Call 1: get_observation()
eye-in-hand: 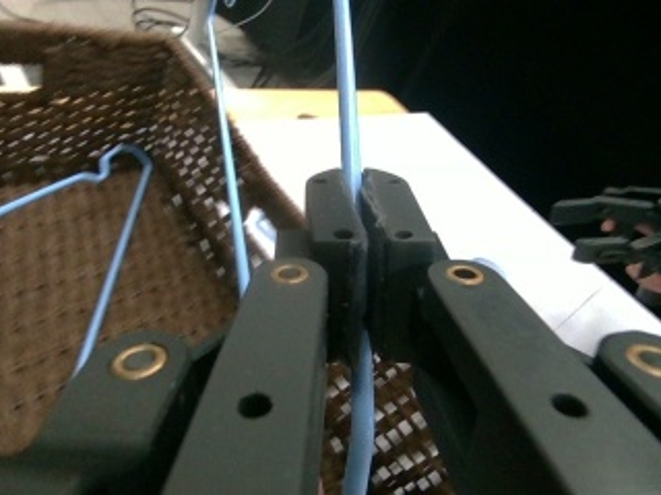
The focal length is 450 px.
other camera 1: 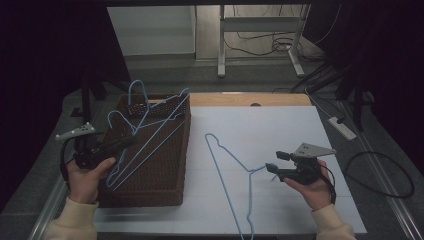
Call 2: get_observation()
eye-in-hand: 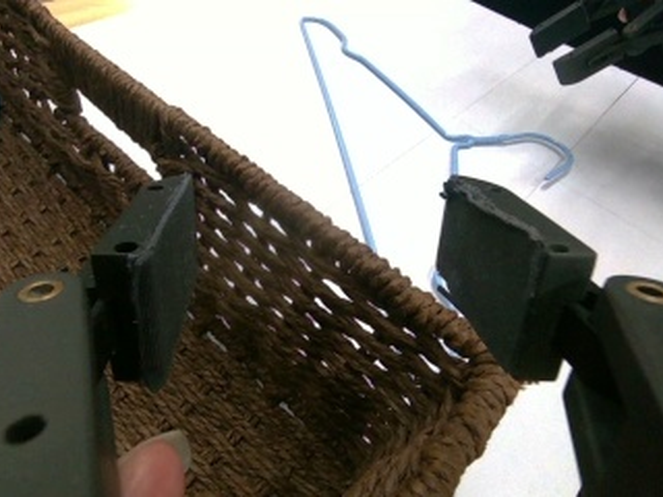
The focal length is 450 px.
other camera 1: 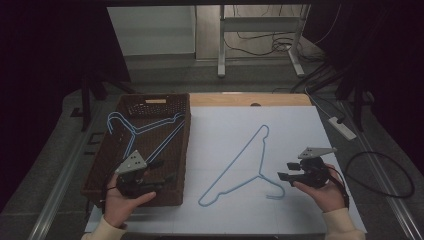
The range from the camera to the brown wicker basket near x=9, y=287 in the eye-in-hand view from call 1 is 27.7 cm.
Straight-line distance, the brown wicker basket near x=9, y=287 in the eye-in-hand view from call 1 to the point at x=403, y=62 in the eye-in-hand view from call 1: 126.2 cm.
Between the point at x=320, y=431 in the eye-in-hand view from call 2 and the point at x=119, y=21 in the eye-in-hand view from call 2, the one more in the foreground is the point at x=320, y=431 in the eye-in-hand view from call 2.
